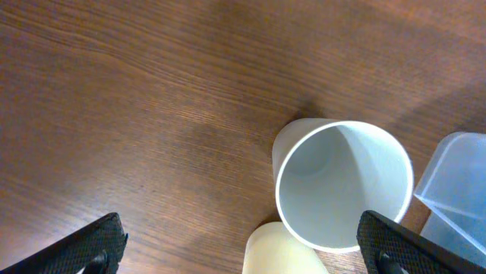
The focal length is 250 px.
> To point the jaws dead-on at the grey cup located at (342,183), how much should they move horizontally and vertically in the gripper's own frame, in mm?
Shift 78 mm right and 45 mm down.
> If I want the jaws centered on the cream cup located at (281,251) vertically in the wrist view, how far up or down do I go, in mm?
82 mm down.
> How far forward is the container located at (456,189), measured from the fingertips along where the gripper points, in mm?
Around 98 mm to go.
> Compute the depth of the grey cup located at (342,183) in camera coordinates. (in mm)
It's about 193 mm away.
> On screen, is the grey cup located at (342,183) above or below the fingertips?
The grey cup located at (342,183) appears above the fingertips in the frame.
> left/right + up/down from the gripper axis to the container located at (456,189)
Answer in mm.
Shift 182 mm right and 60 mm down.
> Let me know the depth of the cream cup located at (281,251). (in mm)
It's 180 mm away.
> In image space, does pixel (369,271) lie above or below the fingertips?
Pixel (369,271) appears below the fingertips in the photo.
